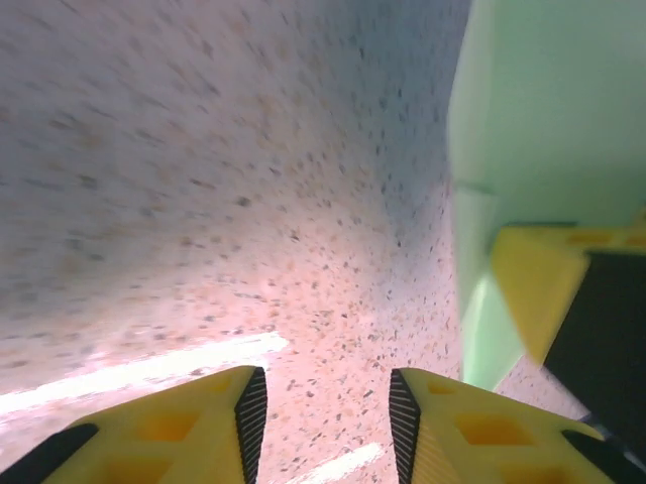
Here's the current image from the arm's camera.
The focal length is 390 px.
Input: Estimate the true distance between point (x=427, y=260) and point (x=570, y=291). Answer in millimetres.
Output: 97 mm
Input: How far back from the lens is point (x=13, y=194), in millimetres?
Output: 100 mm
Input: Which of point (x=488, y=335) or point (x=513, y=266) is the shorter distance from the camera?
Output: Point (x=513, y=266)
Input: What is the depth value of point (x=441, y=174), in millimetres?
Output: 185 mm
